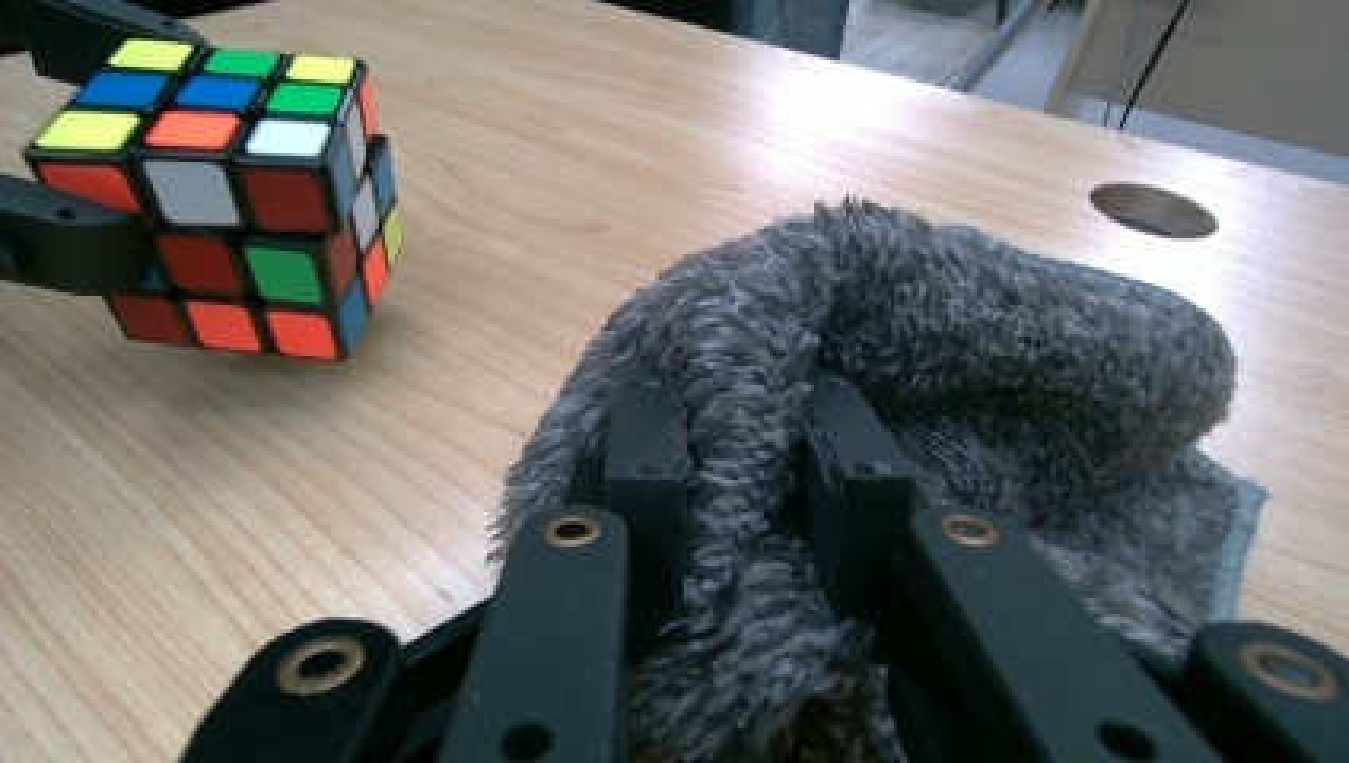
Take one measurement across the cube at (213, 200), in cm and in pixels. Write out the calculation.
Real size ≈ 7.4 cm
Opposite edges: (201, 346), (227, 48)
Apparent size = √((227 − 201)² + (346 − 48)²) = 299 px
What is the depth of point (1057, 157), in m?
0.335
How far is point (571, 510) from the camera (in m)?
0.072
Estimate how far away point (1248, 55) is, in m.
1.129
